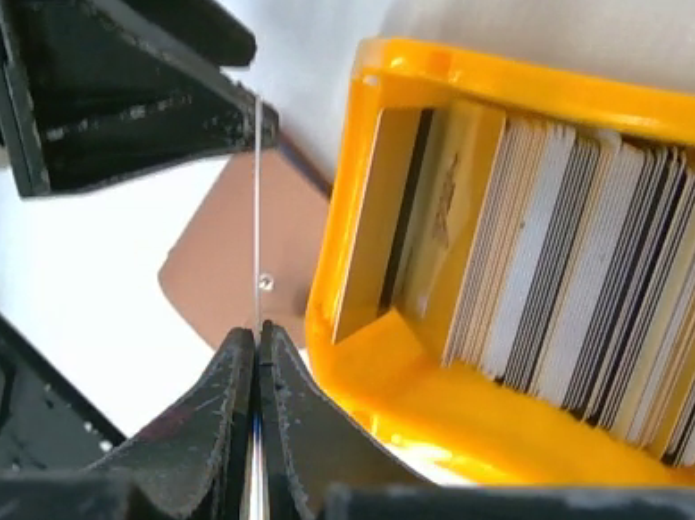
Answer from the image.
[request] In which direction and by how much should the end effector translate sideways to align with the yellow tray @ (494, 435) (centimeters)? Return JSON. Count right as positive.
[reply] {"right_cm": 7.0}
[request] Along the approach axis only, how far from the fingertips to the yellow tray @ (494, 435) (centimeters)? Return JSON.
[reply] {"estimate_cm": 1.2}
